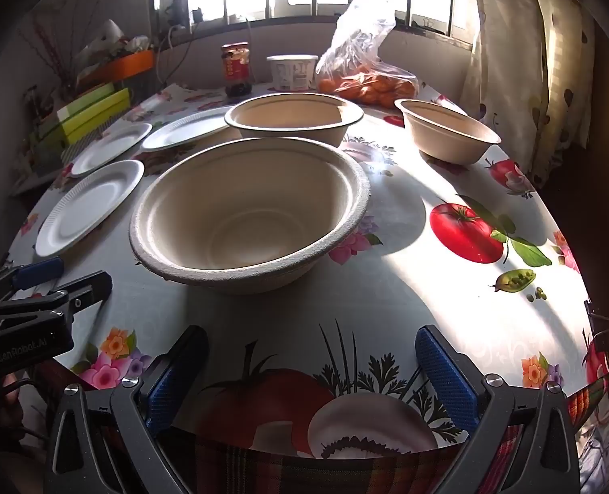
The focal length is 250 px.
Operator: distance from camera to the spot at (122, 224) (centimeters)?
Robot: 18.2 cm
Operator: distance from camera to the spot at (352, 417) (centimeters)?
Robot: 8.5 cm
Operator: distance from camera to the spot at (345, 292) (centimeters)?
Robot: 13.2 cm
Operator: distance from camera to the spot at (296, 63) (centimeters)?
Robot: 43.0 cm
